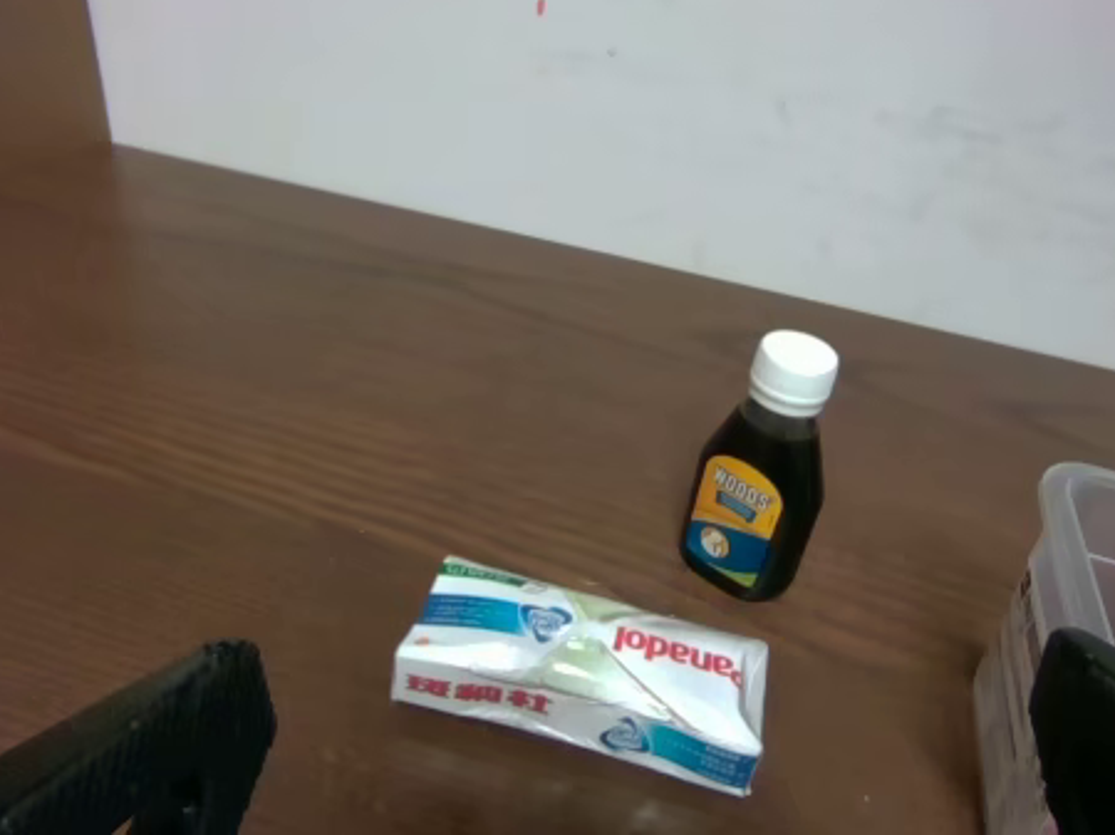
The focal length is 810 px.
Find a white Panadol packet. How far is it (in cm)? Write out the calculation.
Location: (576, 672)
Edges: (415, 625), (761, 722)
Size in the image = √((761 − 415)² + (722 − 625)²) = 359 px
True size ≈ 11.7 cm
Distance from the camera = focal length × true size ÷ size in the image = 810 × 11.7 ÷ 359 = 26.4 cm
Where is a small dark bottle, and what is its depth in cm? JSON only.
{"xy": [764, 479], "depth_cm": 30.9}
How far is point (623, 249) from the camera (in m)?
0.625
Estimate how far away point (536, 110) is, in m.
0.585
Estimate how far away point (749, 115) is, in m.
0.556
